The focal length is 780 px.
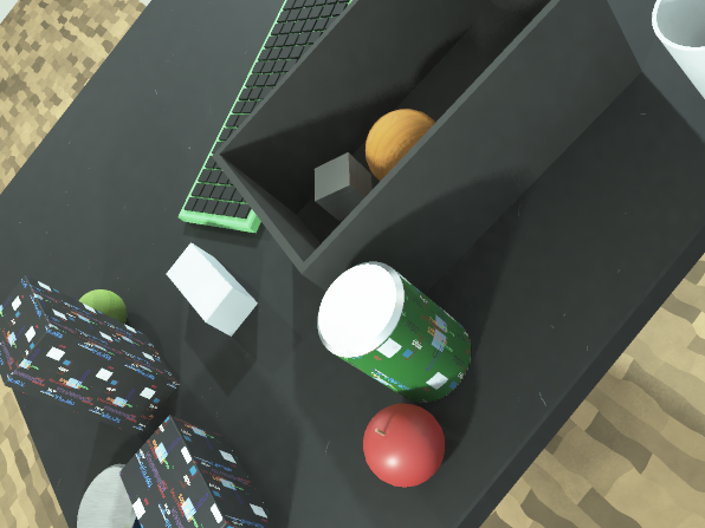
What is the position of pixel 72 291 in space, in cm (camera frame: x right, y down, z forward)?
(-36.0, 3.5, 98.9)

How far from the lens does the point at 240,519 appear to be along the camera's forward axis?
601 millimetres

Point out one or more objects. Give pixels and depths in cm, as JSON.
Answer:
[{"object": "block", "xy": [211, 289], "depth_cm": 76.4}, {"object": "can", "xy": [394, 333], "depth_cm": 52.7}, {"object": "box", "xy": [198, 501], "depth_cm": 60.4}]

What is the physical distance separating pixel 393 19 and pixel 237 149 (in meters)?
0.189

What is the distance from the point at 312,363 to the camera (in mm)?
698

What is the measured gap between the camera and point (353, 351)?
1.748 feet

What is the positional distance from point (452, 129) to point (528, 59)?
7.4cm

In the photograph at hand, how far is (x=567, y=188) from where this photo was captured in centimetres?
62.6

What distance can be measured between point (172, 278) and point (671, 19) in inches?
20.56

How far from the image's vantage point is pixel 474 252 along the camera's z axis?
2.132 ft

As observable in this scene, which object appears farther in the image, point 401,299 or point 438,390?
point 438,390

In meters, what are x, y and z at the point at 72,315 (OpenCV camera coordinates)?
(-0.269, 0.050, 0.740)

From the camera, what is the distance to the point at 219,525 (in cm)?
58.1

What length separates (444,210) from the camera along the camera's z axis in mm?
615

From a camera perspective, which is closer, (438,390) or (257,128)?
(438,390)

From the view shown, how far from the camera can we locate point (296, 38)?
0.918 m

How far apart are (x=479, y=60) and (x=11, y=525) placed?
7.230 ft
